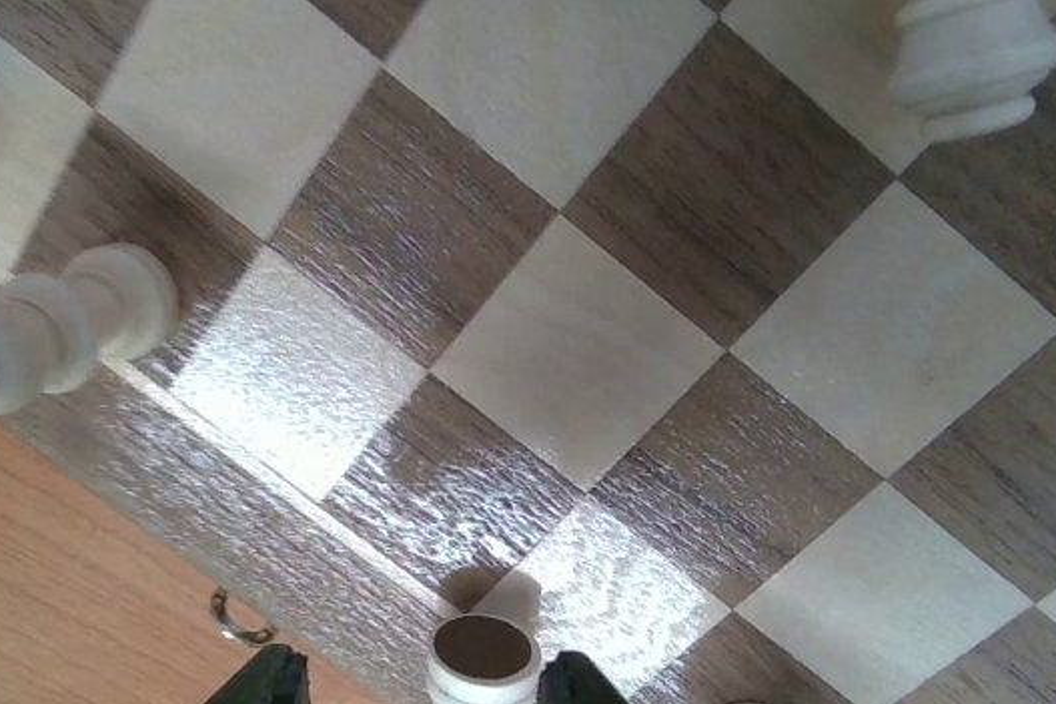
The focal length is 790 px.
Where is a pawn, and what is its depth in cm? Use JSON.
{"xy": [31, 339], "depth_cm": 9.0}
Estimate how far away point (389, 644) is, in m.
0.14
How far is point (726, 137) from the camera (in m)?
0.10
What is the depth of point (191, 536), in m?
0.14
